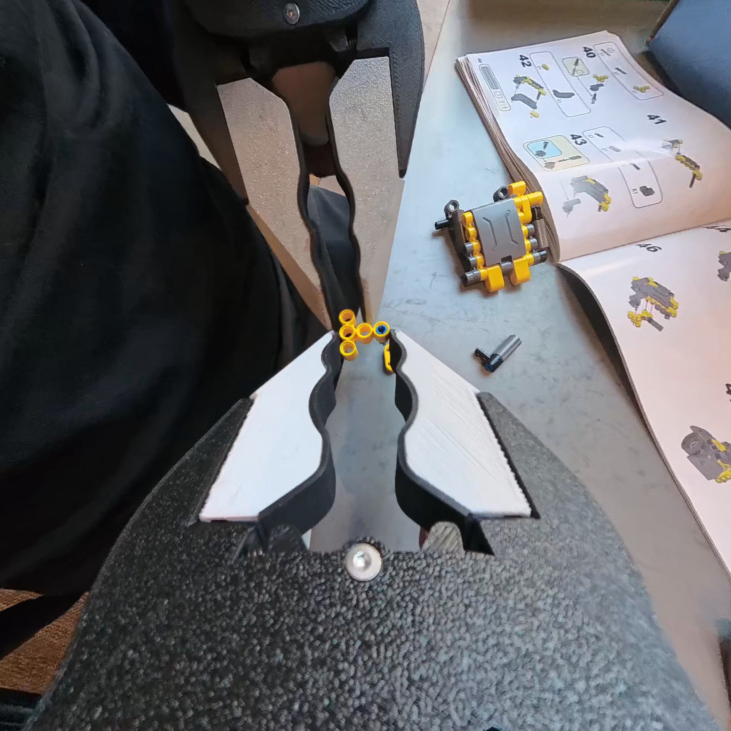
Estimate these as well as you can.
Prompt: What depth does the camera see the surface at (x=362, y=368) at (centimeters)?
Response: 17.2 cm

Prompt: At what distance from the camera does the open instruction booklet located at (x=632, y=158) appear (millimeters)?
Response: 191 mm

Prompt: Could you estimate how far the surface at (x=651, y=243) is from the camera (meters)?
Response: 0.186 m

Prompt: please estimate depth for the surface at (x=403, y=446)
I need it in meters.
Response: 0.078 m

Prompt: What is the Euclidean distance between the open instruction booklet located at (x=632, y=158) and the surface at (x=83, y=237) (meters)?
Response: 0.303 m

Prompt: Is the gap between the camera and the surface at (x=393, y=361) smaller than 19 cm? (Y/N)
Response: Y

